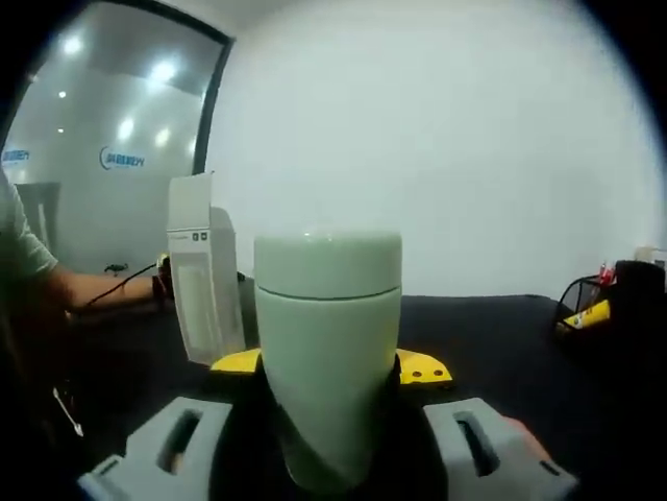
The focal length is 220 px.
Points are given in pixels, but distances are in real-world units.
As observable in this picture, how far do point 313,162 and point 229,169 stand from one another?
0.433 metres

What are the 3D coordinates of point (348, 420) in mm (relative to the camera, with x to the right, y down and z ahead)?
(7, 72, 73)

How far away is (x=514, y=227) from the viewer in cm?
43.9

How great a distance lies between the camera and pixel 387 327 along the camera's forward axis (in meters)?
0.075

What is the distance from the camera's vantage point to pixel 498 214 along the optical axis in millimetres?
459

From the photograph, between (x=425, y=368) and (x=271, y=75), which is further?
(x=271, y=75)

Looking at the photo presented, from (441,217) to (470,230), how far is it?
8.9cm

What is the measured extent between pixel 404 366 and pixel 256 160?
87.0 cm

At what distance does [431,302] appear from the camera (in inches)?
19.52

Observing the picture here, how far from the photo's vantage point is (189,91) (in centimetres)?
75.7

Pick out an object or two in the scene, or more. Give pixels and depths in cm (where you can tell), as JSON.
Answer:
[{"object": "pale green cup", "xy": [327, 344], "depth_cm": 6.7}, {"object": "black table", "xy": [500, 334], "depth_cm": 26.6}, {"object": "white box", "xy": [203, 273]}]

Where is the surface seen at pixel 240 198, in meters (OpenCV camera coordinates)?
(-0.375, -0.209, 0.829)

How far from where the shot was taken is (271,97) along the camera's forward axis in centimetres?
73.9

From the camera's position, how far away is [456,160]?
49.7 centimetres

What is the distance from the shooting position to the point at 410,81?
0.521 meters

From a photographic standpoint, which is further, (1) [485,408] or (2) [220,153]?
(2) [220,153]

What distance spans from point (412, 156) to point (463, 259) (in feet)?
1.042

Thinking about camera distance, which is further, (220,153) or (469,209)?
(220,153)
